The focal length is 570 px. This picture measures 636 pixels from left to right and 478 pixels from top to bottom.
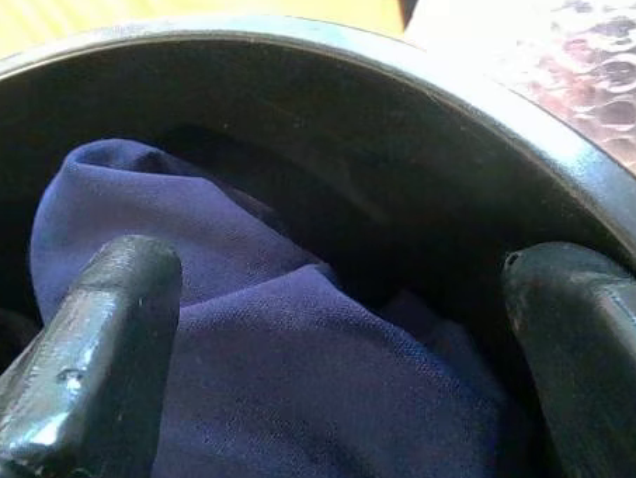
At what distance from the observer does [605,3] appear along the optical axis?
136 mm

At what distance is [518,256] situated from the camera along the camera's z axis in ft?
0.343

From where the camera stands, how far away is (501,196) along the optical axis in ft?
0.396

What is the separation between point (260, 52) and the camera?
143 millimetres

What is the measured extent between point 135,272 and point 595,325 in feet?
0.205

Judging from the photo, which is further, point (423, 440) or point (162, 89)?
point (162, 89)

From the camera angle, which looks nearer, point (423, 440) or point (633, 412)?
point (633, 412)

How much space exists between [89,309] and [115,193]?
0.091 m

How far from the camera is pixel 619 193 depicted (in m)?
0.096

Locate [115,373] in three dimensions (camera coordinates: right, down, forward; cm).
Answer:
(-2.3, 1.5, 6.5)

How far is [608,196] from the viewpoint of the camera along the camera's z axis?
96 millimetres

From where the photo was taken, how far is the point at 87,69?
170 millimetres

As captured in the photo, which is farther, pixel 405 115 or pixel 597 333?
pixel 405 115

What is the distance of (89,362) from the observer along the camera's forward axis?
0.063 m

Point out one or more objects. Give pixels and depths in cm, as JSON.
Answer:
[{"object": "purple cloth", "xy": [308, 401], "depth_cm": 12.3}]

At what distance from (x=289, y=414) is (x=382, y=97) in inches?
2.90

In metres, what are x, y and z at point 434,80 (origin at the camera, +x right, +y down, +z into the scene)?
(0.024, -0.033, 0.118)

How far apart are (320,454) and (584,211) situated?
0.070 meters
